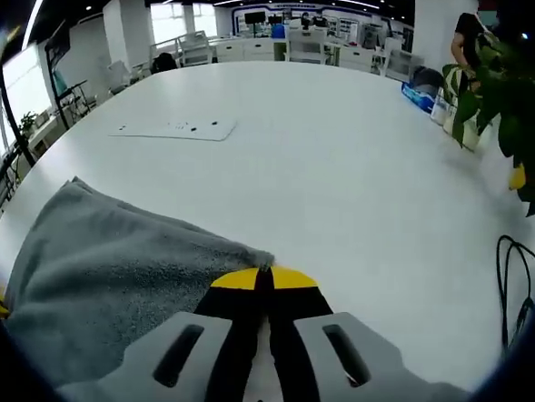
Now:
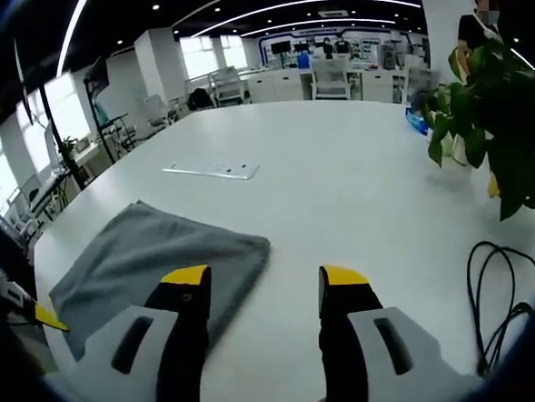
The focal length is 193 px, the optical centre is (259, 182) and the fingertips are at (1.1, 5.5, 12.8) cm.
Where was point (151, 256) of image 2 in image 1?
[77, 271]
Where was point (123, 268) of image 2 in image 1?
[53, 286]
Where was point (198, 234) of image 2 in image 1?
[142, 234]
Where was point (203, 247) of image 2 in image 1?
[143, 261]
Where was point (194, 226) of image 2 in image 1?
[141, 219]
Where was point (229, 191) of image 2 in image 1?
[195, 156]
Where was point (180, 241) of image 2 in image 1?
[115, 247]
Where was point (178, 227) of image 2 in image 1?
[114, 222]
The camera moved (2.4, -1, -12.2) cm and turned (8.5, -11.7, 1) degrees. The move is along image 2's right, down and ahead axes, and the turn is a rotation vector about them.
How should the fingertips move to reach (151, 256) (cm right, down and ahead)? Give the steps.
Match in image 1: (77, 271)
Lens distortion: too large to triangulate
Estimated depth ≈ 23.7 cm
Right of the camera ≈ -16.0 cm
Down from the camera ≈ 11.0 cm
Offset = (right, down, depth) − fingertips = (-16.0, 11.0, 23.7) − (1.1, 5.5, 12.8) = (-17.1, 5.5, 10.9) cm
Between the fingers? no
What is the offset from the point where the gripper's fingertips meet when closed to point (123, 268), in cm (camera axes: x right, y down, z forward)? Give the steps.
Match in image 1: (53, 286)
Lens distortion: too large to triangulate
Estimated depth ≈ 22.9 cm
Right of the camera ≈ -21.7 cm
Down from the camera ≈ 13.8 cm
Offset = (right, down, depth) − fingertips = (-21.7, 13.8, 22.9) − (1.1, 5.5, 12.8) = (-22.8, 8.3, 10.1) cm
Between the fingers? no
